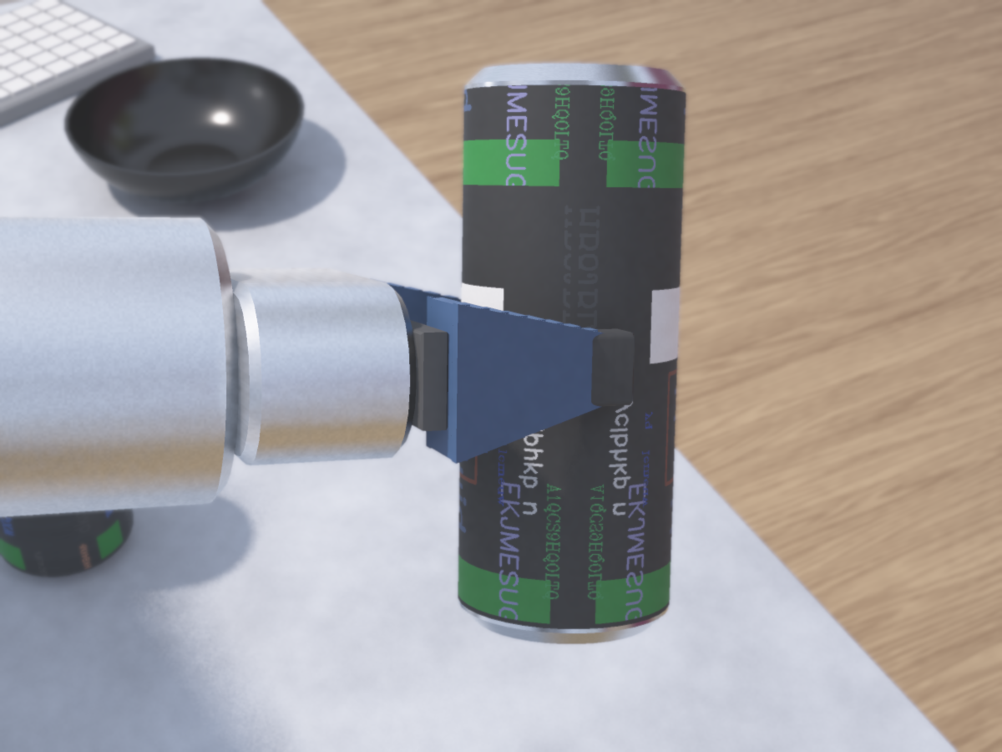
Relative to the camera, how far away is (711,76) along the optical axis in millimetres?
2781

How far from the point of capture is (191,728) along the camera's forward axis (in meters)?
0.622

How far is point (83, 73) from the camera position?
105.1cm

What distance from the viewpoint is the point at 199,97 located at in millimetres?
1007

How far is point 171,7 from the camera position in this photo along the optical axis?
1167mm

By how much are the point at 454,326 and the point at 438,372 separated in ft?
0.034

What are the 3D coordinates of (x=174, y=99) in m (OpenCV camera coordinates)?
(-0.233, -0.197, 1.004)

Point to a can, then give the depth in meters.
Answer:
(584, 261), 0.315 meters

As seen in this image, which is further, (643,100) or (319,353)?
(643,100)

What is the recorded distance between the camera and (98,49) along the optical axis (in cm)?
107.3

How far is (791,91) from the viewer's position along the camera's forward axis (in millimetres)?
2740

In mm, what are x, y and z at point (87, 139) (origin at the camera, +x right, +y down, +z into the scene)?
(-280, -160, 951)

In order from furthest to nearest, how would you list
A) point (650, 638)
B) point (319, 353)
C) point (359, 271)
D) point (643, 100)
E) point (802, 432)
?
point (802, 432) > point (359, 271) > point (650, 638) > point (643, 100) > point (319, 353)

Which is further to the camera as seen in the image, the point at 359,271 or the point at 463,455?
the point at 359,271

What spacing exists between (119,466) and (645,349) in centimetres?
11.9

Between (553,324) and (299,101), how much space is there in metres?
0.697

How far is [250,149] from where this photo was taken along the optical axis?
0.988 meters

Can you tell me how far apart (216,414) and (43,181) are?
28.95 inches
